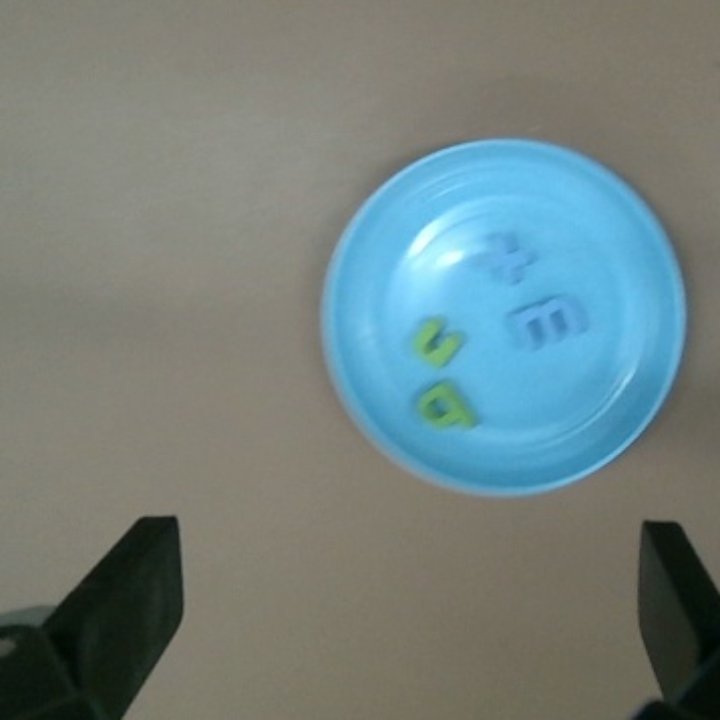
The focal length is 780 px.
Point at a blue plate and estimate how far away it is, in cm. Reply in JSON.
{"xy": [503, 296], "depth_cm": 45.1}
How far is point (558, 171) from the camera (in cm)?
43.3
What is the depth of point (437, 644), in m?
0.48
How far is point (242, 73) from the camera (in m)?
0.46
